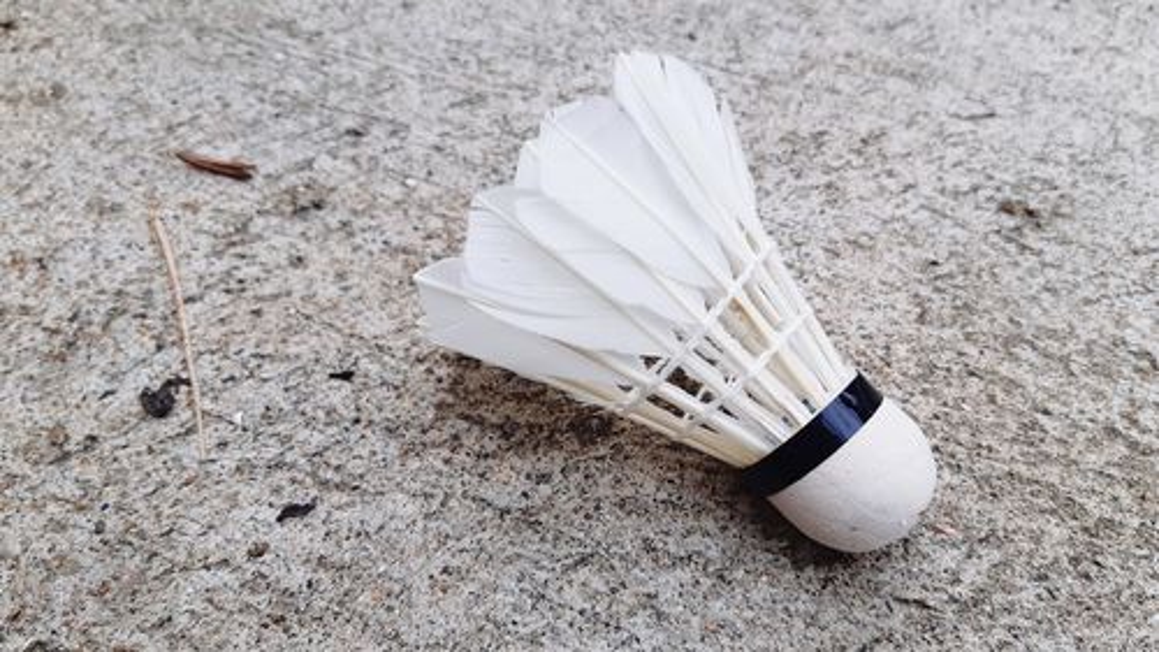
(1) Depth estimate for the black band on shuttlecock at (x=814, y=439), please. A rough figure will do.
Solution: 282 mm.
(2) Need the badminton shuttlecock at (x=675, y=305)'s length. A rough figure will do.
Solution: 83 mm.
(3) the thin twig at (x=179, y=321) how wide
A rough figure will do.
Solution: 2 mm.
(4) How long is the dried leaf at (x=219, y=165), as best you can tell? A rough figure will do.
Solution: 15 mm.
